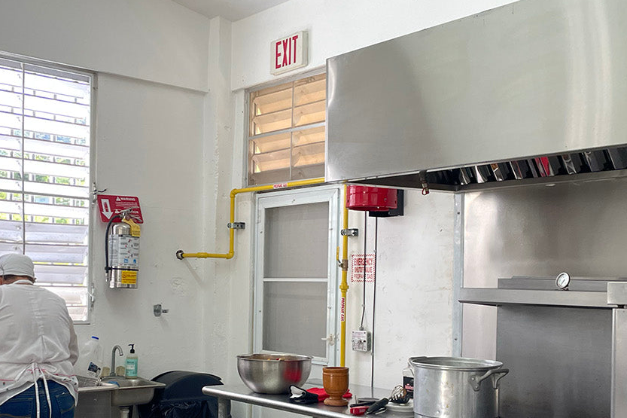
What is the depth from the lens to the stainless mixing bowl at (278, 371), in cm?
378.3
